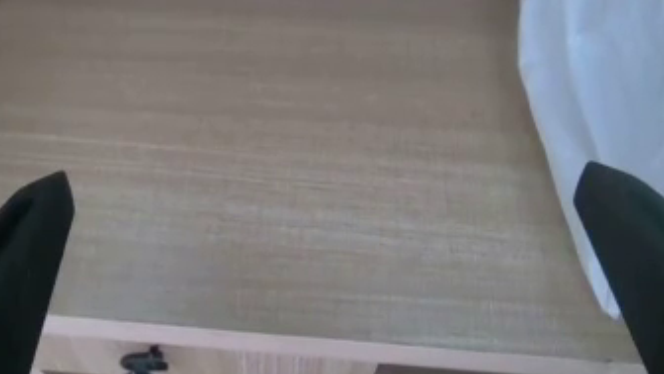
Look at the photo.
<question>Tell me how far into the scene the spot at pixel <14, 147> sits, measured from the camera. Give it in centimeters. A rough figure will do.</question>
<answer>approximately 40 centimeters</answer>
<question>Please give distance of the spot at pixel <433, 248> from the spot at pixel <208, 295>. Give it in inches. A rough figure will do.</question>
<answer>approximately 5 inches</answer>
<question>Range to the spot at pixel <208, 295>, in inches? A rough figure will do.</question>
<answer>approximately 14 inches</answer>
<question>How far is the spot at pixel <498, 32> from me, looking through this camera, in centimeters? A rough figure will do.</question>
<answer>approximately 51 centimeters</answer>
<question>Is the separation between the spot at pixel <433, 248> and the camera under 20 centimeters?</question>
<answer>no</answer>
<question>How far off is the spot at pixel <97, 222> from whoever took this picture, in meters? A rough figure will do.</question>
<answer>approximately 0.38 meters</answer>
